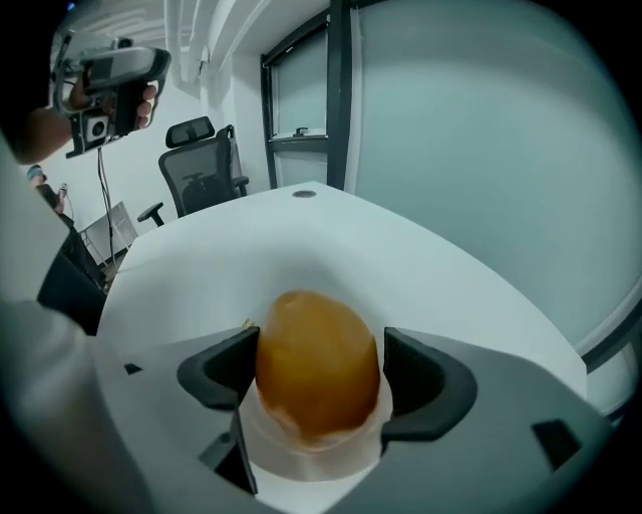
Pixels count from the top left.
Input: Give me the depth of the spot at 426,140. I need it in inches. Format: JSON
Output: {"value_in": 18.6}
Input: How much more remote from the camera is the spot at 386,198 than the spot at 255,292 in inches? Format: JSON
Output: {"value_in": 22.5}
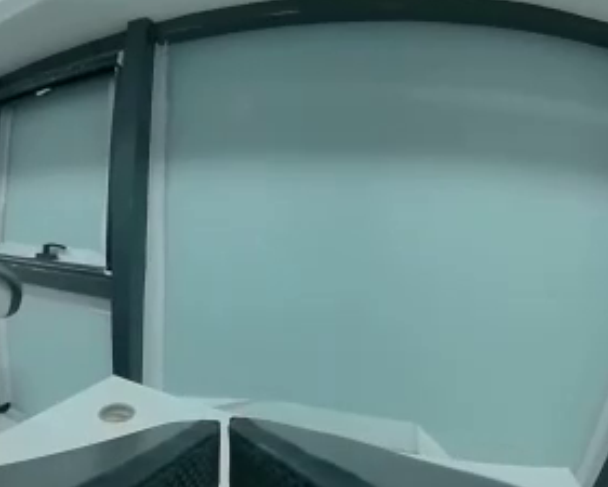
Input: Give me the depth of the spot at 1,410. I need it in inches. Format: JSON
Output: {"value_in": 44.7}
